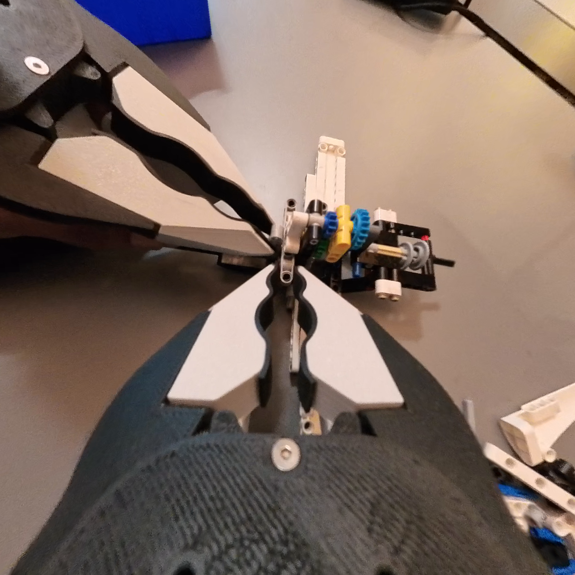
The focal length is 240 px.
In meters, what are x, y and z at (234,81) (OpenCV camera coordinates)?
(-0.052, -0.202, 0.237)

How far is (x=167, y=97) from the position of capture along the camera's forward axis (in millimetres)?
114

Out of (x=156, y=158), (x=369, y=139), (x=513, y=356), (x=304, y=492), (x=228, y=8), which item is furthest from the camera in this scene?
(x=228, y=8)

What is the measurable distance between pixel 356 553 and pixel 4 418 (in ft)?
0.677

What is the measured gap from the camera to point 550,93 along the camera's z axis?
25.5 cm

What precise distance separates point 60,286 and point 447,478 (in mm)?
225

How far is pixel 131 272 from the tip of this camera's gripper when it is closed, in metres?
0.113

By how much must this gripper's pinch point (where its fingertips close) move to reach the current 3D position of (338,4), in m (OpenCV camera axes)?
(0.061, -0.321, 0.133)

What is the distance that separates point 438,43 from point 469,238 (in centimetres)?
24.8

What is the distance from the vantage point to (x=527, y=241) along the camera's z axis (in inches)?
7.78

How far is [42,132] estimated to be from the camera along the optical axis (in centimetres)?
8.7

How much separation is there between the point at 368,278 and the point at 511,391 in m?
0.126

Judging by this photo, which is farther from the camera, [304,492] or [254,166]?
[254,166]

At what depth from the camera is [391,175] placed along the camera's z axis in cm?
21.2

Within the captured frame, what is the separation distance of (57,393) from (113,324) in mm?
48

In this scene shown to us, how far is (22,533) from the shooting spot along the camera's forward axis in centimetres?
12.5

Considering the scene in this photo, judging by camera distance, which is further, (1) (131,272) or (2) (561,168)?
(2) (561,168)

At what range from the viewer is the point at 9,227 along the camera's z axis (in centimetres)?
11.1

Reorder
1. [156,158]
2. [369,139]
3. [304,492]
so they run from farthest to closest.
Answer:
[369,139] > [156,158] > [304,492]

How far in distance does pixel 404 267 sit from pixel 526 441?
0.395 feet

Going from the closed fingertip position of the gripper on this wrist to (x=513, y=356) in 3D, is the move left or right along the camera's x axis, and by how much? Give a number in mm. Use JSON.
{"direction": "right", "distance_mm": 158}

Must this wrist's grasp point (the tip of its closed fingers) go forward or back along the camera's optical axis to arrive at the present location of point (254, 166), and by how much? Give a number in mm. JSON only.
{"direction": "forward", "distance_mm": 55}

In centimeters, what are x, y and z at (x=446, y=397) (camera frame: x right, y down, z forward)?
(4.3, 3.0, 6.5)

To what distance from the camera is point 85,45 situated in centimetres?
9.8

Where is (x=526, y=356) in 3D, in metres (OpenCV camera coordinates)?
(0.167, 0.048, 0.169)

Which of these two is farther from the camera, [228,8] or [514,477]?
[228,8]

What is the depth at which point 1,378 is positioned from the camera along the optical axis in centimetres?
14.7
